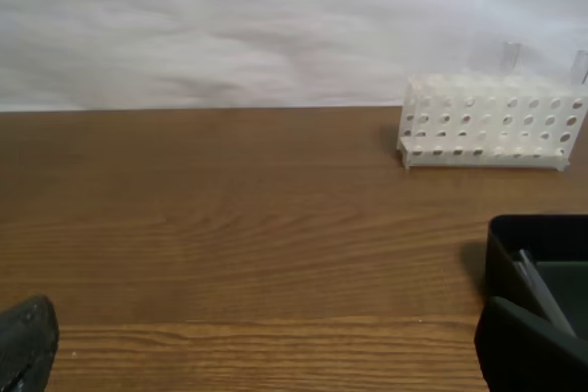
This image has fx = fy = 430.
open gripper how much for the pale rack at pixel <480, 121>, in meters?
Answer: Somewhere near 0.096 meters.
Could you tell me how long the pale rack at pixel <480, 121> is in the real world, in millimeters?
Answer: around 184 millimeters
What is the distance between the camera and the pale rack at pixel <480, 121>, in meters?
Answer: Looks like 0.451 meters.
